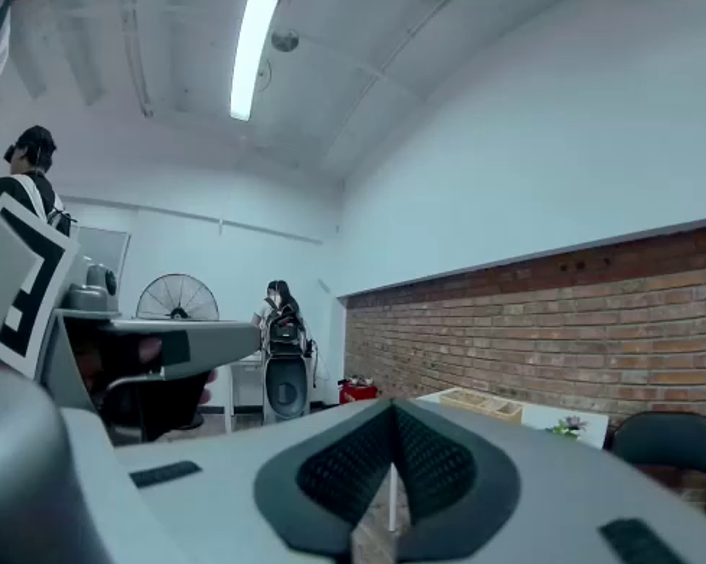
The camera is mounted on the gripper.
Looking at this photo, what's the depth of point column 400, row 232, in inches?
62.8

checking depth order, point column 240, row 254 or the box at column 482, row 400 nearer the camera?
box at column 482, row 400

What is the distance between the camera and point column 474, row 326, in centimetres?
106.5

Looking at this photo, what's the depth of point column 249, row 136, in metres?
2.259

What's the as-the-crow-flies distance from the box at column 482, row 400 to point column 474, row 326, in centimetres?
49.2

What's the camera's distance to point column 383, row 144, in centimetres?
210.6

